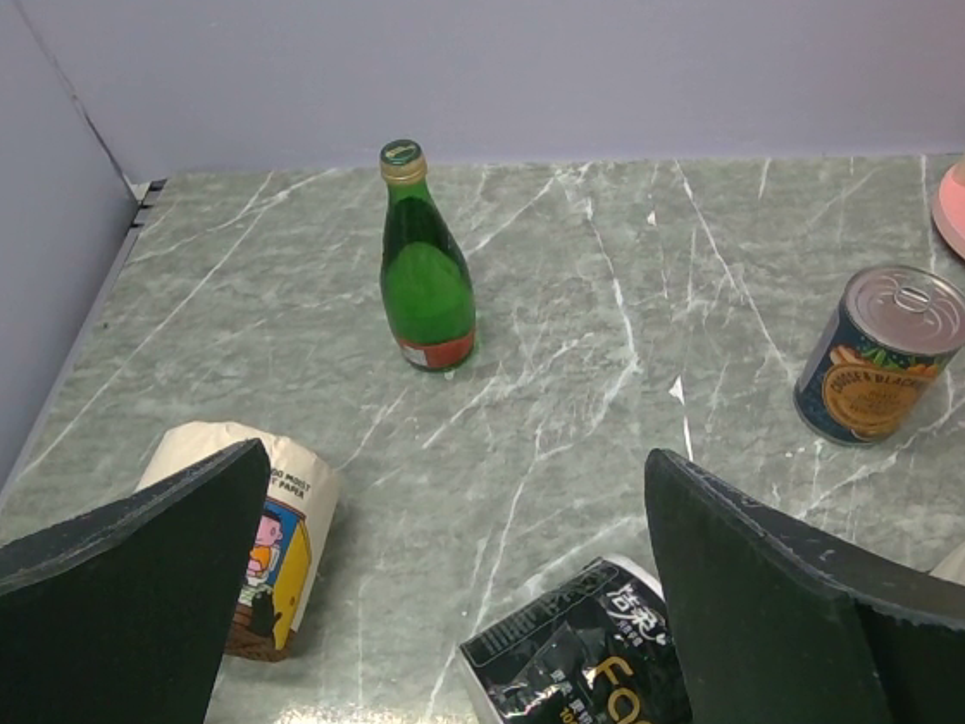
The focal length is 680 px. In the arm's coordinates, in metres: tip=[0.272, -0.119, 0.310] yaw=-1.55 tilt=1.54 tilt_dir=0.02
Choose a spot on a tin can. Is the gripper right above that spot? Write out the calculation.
Tin can: at (883, 357)
Spot straight below the gripper: (480, 690)
Offset right in the picture ≈ 0.240 m
Offset up in the picture ≈ 0.184 m
Picture right, in the arm's axes = (cos(yaw), sin(yaw)) = (cos(-1.55), sin(-1.55)) = (0.021, -1.000)
Picture up, in the arm's axes = (-sin(yaw), cos(yaw)) = (1.000, 0.021)
Move = offset right × picture right + offset up × picture up = 0.240 × (0.021, -1.000) + 0.184 × (1.000, 0.021) = (0.189, -0.236) m
New position = tip + move = (0.272, -0.119) + (0.189, -0.236) = (0.461, -0.355) m
Length of the move = √(0.189² + (-0.236)²) = 0.302 m
Lined up (within 0.02 m)? 0.302 ≥ 0.02, so no
